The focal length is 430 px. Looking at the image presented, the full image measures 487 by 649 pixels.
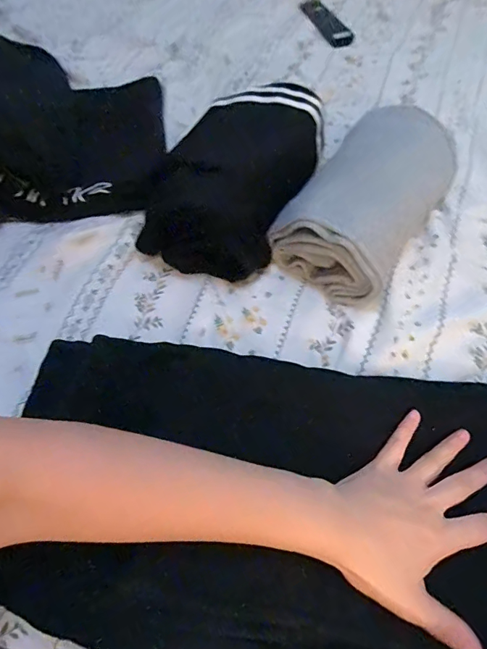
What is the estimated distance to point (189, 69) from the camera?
0.706 m

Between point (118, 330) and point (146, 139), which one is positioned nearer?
point (118, 330)

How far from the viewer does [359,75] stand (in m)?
0.701

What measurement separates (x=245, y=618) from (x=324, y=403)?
171 millimetres

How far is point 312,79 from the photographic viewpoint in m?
0.686

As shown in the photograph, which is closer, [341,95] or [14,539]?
[14,539]

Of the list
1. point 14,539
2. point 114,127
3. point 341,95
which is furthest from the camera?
point 341,95

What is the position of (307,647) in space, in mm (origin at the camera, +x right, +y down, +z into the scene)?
(41, 209, 277)

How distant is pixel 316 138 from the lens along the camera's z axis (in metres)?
0.515

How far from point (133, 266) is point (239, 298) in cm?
12.3

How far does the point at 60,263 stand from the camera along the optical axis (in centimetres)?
46.5

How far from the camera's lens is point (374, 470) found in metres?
0.345

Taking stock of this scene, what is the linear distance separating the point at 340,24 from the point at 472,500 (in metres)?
0.846

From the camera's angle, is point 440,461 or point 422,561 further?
point 440,461

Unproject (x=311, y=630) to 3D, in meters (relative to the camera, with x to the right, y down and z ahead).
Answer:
(0.045, 0.201, 0.281)

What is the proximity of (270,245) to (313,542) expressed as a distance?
300 mm

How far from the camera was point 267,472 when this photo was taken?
29.8cm

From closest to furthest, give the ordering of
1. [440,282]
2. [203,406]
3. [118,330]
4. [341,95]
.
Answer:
[203,406], [118,330], [440,282], [341,95]

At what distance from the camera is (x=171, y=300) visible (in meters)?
0.449

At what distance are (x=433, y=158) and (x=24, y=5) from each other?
2.638 ft

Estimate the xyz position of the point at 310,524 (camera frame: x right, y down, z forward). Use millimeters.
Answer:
(45, 136, 289)

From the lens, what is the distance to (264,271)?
18.69 inches

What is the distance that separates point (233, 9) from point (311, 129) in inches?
20.18
